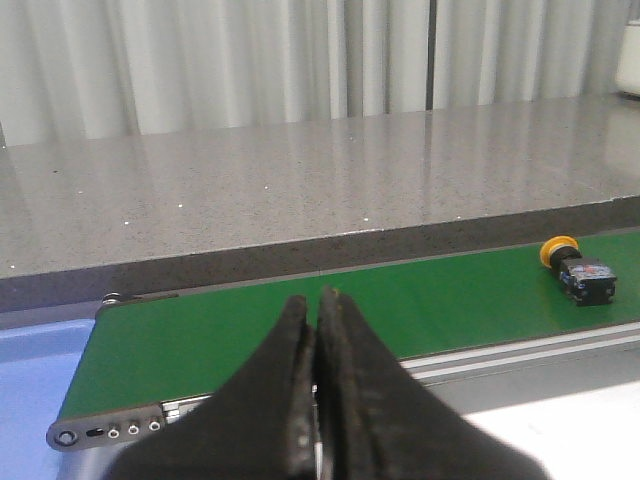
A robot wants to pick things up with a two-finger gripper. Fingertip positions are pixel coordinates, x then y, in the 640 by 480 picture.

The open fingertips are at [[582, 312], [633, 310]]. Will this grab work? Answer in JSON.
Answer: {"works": false, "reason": "misses"}

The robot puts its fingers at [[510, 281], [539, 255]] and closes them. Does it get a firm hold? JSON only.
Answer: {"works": false, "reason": "finger_hits_object"}

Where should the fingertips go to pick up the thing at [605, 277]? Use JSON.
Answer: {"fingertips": [[545, 285], [620, 281]]}

